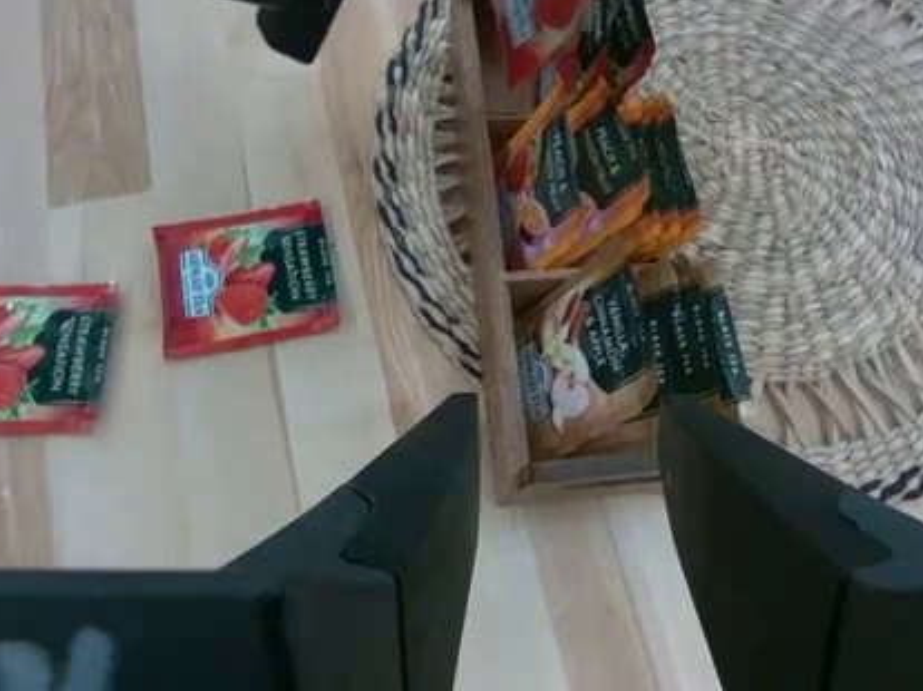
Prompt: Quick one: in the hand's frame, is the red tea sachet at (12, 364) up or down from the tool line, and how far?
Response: Down: 3.0 inches

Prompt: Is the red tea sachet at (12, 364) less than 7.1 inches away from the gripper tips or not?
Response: No

